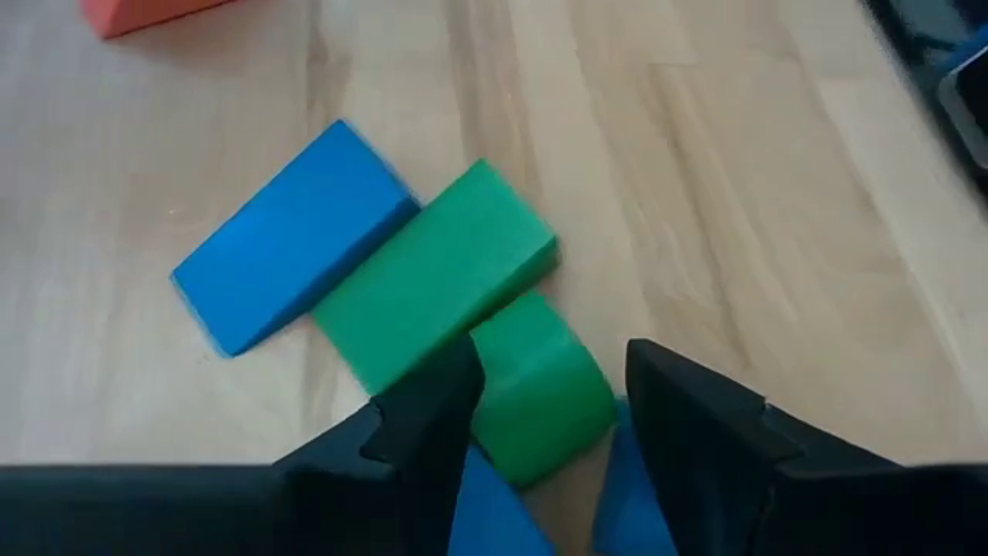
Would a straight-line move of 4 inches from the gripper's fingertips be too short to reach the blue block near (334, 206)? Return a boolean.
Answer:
False
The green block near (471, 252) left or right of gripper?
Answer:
left
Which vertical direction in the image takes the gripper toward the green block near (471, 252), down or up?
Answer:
up
